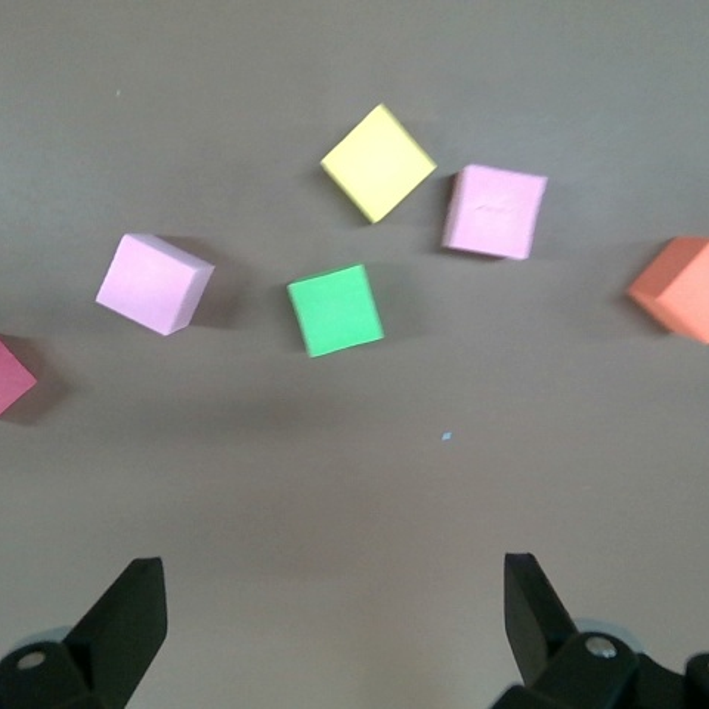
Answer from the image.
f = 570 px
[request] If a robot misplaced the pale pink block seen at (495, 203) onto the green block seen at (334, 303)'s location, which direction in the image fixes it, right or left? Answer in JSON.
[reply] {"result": "right"}
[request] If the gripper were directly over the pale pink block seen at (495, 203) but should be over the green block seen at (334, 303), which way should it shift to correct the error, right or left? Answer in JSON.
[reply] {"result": "left"}
